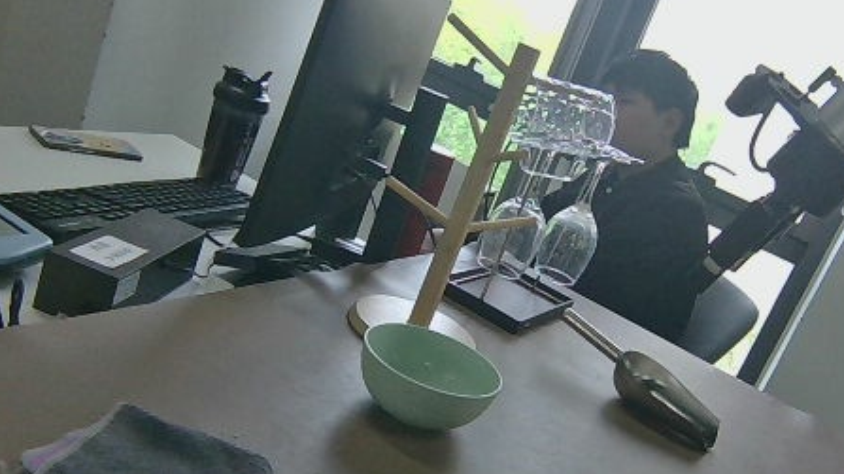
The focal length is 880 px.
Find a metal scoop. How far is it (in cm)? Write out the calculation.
Position in the image: (654, 395)
Opposite edges: (563, 313), (712, 446)
Size in the image = sqrt((712 - 563)^2 + (446 - 313)^2) = 200 px
True size: about 24.2 cm
Depth = focal length * true size / size in the image = 880 * 24.2 / 200 = 106.5 cm
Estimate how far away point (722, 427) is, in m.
1.103
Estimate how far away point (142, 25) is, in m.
2.260
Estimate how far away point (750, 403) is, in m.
1.238
